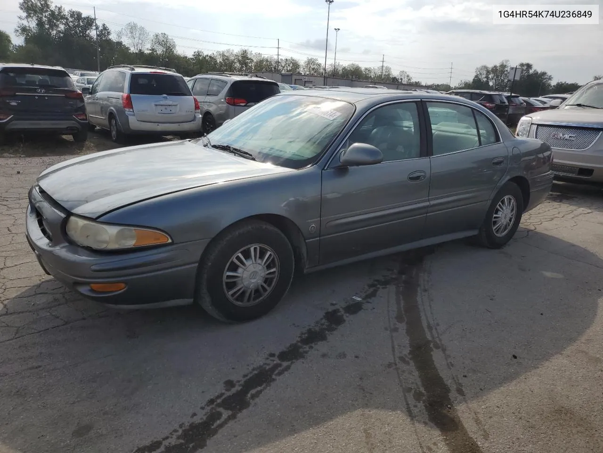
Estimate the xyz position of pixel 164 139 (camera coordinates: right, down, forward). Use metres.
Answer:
(-3.60, -2.29, 12.05)

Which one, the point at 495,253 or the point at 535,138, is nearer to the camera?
the point at 495,253

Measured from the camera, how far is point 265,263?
10.6ft

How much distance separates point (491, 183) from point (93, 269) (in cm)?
379

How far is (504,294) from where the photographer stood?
4.00 m

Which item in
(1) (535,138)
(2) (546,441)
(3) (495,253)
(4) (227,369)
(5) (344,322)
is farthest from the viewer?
(1) (535,138)

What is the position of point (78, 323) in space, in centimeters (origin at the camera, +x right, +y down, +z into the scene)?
(-153, 67, 314)

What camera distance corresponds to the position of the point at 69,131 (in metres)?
9.69

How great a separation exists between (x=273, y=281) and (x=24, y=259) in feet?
7.86

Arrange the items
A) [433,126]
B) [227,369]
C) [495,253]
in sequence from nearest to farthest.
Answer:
1. [227,369]
2. [433,126]
3. [495,253]

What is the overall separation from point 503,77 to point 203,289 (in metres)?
76.3

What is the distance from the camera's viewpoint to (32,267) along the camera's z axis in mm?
3928

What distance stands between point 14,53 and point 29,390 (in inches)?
3461

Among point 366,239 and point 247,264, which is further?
point 366,239

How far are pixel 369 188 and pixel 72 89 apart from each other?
27.3 feet

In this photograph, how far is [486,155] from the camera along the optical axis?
4602mm

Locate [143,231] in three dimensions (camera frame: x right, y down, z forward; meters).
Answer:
(-0.93, 0.03, 2.70)

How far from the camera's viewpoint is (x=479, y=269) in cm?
454

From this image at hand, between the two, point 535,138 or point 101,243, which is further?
point 535,138

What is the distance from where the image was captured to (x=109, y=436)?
7.22 ft

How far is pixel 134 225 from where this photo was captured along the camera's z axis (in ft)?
8.79

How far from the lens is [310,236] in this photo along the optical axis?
3434mm

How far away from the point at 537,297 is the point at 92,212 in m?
3.59
